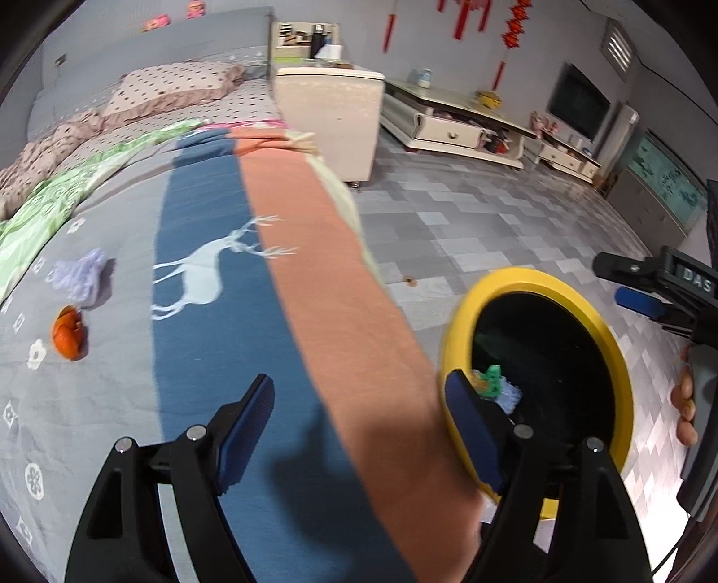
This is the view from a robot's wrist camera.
[request] Taking the point at [561, 247] as the closer one, how much farther is the point at [533, 155]?
A) 6 ft B) 18 ft C) 10 ft D) 4 ft
[reply] D) 4 ft
[request] Compare the point at [347, 172] with the point at [208, 385]: which one is closer to the camera?
A) the point at [208, 385] B) the point at [347, 172]
[reply] A) the point at [208, 385]
[request] Could you figure out which of the point at [373, 119] and the point at [280, 342] is farther away?
A) the point at [373, 119] B) the point at [280, 342]
[reply] A) the point at [373, 119]
[request] How far off is the point at [541, 124] from whoever took this picture?
A) 8 ft B) 4 ft C) 2 ft
[reply] A) 8 ft
